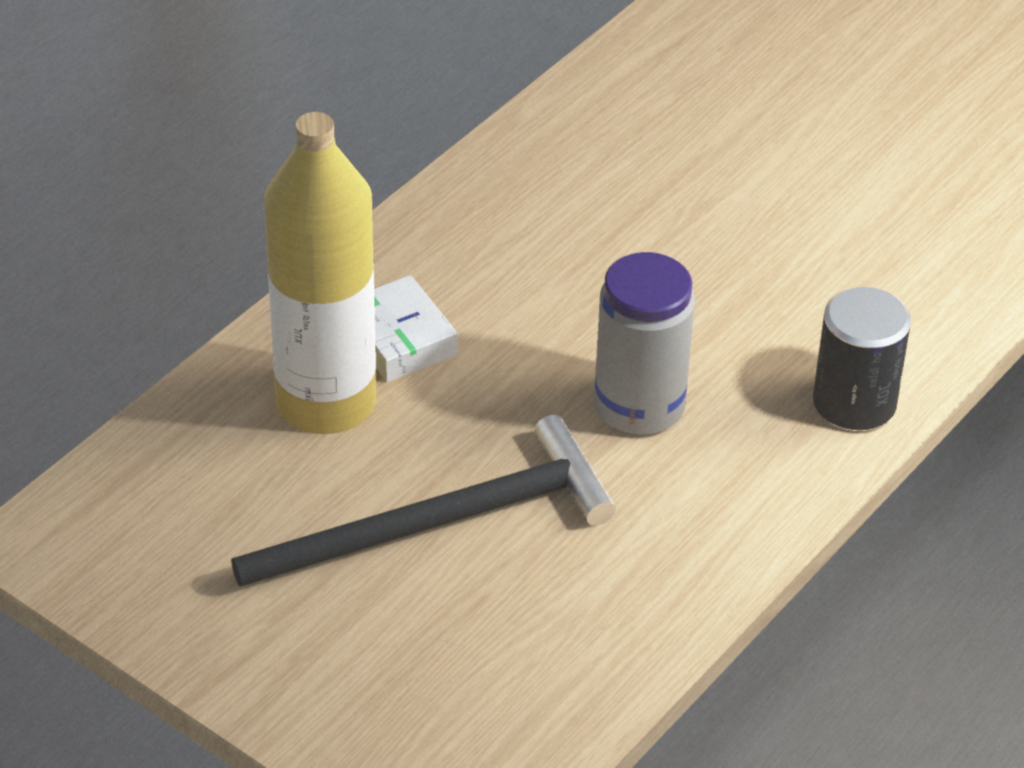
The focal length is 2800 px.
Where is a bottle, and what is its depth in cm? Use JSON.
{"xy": [321, 284], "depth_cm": 229.4}
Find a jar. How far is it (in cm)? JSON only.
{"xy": [644, 343], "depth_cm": 234.0}
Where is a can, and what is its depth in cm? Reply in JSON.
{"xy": [861, 358], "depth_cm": 236.6}
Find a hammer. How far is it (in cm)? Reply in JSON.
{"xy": [444, 509], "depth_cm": 233.0}
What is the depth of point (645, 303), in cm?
232.3
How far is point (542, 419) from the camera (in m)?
2.402
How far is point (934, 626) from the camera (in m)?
3.256
